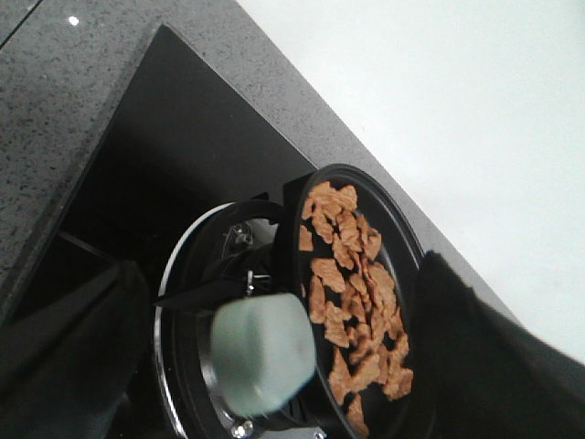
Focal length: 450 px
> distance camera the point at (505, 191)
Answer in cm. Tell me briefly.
The estimated depth of the point at (505, 191) from the camera is 56.3 centimetres.
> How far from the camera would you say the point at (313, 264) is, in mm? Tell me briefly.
The point at (313, 264) has a depth from the camera of 250 millimetres.
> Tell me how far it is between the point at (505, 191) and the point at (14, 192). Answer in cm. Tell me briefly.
As the crow flies, the point at (505, 191) to the point at (14, 192) is 53.0 centimetres.
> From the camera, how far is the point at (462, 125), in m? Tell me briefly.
The point at (462, 125) has a depth from the camera of 0.487 metres.
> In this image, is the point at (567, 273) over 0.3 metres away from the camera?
Yep
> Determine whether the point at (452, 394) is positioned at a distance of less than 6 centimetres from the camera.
Nope
